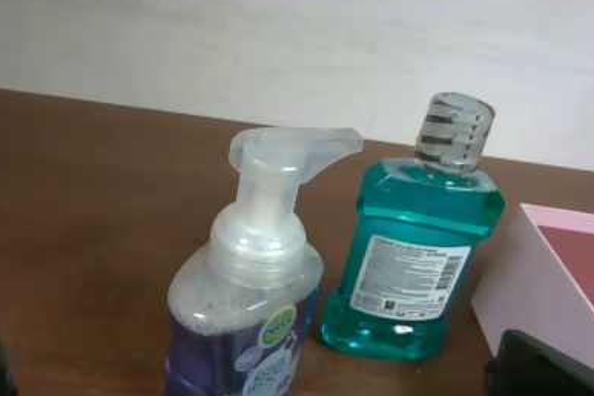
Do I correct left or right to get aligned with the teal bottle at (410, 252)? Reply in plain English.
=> Relative to the end effector, the teal bottle at (410, 252) falls on the right.
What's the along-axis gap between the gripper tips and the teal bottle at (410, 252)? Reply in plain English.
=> The remaining forward travel before the fingers are even with the teal bottle at (410, 252) is 158mm.
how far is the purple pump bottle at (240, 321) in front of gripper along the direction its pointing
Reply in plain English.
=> Along where the gripper points, the separation between its tips and the purple pump bottle at (240, 321) is 89mm.
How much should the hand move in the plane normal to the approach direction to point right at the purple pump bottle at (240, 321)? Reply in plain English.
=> To center the purple pump bottle at (240, 321) on the tool axis, the gripper moves 6mm left and 69mm down.
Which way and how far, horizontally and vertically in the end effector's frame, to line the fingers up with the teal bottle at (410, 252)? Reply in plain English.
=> The sideways and vertical offset from the gripper's axis to the teal bottle at (410, 252) is 85mm right and 81mm down.
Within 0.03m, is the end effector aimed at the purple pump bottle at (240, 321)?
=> no
